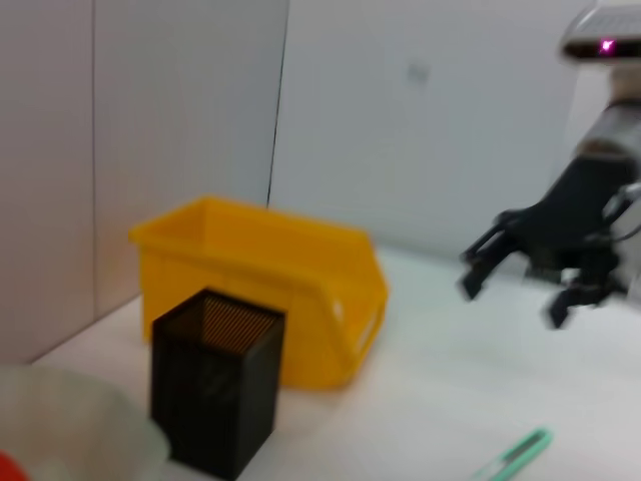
Operator: In terms of distance to the camera, which is greater: the bin at (x=261, y=270) or the pen holder at (x=216, y=382)?
Robot: The bin sits farther back.
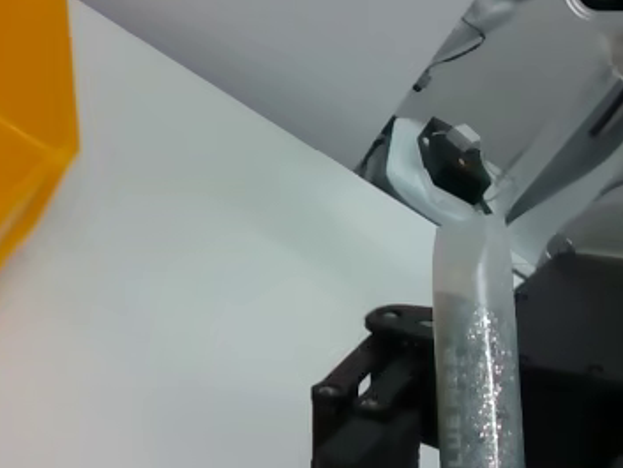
Operator: In terms of distance to the camera, which is greater: the surface at (x=281, y=322) or the surface at (x=577, y=415)?
Robot: The surface at (x=281, y=322) sits farther back.
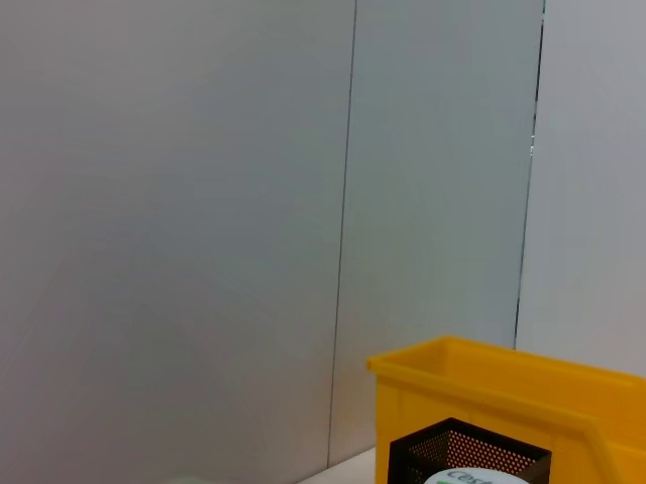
Operator: In terms of distance to the camera, which is greater: the surface at (x=549, y=381) or the pen holder at (x=469, y=455)?
Robot: The surface at (x=549, y=381) sits farther back.
